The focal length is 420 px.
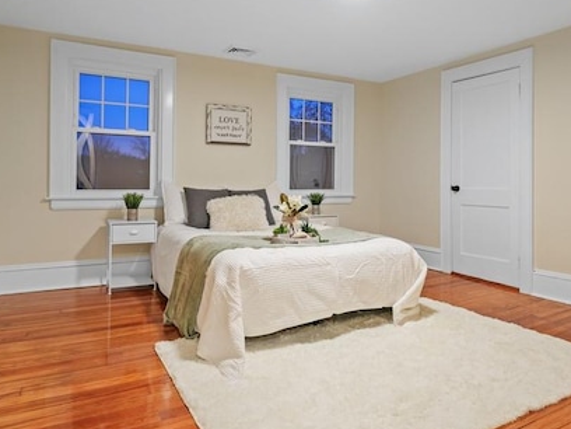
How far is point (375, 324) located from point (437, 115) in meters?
2.85

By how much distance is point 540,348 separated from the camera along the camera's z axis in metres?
2.47

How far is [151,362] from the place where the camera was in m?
2.41

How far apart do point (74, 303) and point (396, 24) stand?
3.50 m

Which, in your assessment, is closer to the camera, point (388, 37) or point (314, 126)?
point (388, 37)

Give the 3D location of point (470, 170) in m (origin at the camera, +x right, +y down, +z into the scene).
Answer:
(1.96, -0.47, 4.37)

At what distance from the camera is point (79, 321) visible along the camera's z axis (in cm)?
309

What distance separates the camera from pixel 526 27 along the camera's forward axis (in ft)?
11.3

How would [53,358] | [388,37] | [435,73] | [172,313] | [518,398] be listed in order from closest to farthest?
[518,398] → [53,358] → [172,313] → [388,37] → [435,73]

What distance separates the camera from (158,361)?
7.95ft

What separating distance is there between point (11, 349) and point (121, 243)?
132 cm

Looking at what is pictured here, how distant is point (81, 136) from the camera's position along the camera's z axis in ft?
13.5

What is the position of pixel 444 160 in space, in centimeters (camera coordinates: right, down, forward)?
(179, -61, 464)

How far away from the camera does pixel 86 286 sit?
4072 millimetres

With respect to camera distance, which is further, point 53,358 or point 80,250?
point 80,250

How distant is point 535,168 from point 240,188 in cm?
293

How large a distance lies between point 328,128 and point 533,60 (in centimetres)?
241

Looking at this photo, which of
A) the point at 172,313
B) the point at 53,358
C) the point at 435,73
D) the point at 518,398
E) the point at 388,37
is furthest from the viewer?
the point at 435,73

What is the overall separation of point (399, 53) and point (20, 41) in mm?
3550

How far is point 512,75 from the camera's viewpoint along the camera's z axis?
152 inches

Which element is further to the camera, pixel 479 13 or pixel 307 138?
pixel 307 138

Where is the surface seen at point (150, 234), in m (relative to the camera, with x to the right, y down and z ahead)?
(-1.19, 0.17, 3.83)

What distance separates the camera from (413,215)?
5.10m
